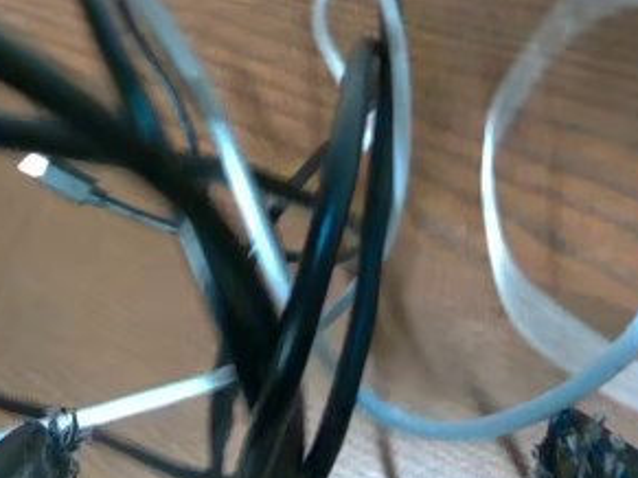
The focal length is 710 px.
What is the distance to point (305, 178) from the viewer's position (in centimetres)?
33.0

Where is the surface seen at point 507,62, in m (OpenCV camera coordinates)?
(0.079, -0.074, 0.303)

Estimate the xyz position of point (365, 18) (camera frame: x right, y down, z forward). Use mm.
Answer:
(21, -104, 336)

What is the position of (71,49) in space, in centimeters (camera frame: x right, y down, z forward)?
(-14.8, -11.3, 41.5)

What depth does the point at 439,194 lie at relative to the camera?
0.992ft

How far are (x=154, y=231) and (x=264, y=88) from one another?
91 millimetres

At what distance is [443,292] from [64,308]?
0.204 m

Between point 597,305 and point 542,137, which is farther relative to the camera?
point 542,137

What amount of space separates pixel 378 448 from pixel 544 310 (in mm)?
86

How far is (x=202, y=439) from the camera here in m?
0.323

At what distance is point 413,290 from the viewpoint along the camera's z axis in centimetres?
29.8

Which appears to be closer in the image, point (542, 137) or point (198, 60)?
point (542, 137)

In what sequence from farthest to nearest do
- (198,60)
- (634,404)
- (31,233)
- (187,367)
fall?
1. (31,233)
2. (198,60)
3. (187,367)
4. (634,404)

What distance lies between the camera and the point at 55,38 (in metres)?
0.423

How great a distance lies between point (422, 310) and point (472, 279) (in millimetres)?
24

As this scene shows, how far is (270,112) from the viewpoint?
0.347 metres

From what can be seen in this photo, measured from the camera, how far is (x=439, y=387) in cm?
28.5

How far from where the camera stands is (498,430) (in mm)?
268

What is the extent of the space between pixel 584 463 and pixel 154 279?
293 millimetres

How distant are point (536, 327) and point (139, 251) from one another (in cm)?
19.6

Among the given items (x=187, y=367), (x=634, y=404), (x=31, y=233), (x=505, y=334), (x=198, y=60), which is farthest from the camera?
(x=31, y=233)

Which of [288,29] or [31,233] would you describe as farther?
[31,233]

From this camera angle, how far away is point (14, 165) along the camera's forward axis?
416mm
